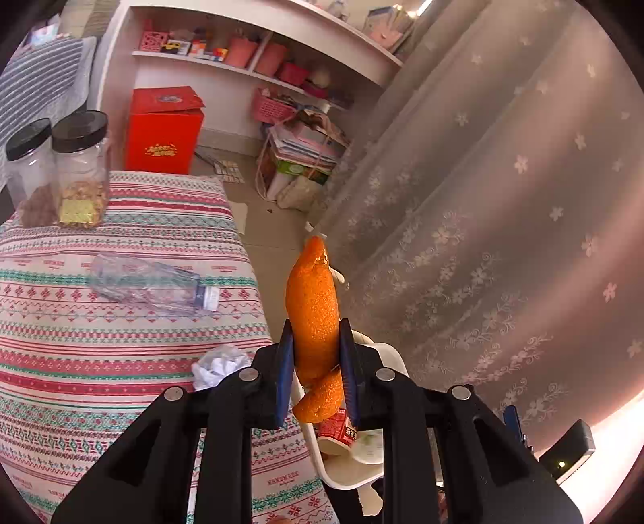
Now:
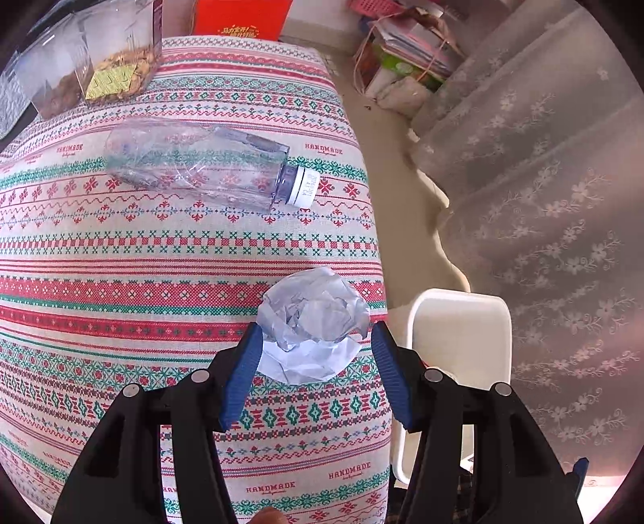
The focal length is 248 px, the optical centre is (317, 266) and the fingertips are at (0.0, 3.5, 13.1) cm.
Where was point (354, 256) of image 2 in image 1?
[249, 336]
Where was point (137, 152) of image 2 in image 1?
[110, 277]
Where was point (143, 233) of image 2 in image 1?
[119, 331]
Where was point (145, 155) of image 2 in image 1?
[115, 280]
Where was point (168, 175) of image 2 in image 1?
[129, 293]
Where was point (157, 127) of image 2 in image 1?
[120, 260]
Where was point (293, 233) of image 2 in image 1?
[209, 327]
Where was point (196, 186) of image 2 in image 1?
[148, 301]
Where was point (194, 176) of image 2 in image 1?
[146, 294]
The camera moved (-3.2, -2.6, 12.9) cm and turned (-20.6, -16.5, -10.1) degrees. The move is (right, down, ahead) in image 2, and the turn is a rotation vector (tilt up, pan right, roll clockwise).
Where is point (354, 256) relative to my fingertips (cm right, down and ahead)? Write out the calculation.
In image 1: (249, 336)
Lens distortion: too large to triangulate
Depth ≈ 21.3 cm
Right of the camera = (x - centre x) · depth / focal length = (354 - 317) · 21.3 / 248 = 3.2 cm
Down from the camera = (y - centre y) · depth / focal length = (256 - 266) · 21.3 / 248 = -0.9 cm
Offset = (right, down, depth) - fingertips = (3.2, -0.9, 21.3) - (0.0, 3.5, 13.1) = (3.2, -4.4, 8.2) cm
Between the fingers? no
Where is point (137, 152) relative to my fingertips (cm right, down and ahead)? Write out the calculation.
In image 1: (110, 277)
Lens distortion: too large to triangulate
Depth ≈ 13.8 cm
Right of the camera ≈ -13.8 cm
Down from the camera ≈ -8.8 cm
Offset = (right, down, depth) - fingertips = (-13.8, -8.8, 13.8) - (0.0, 3.5, 13.1) = (-13.8, -12.3, 0.7) cm
Between the fingers? no
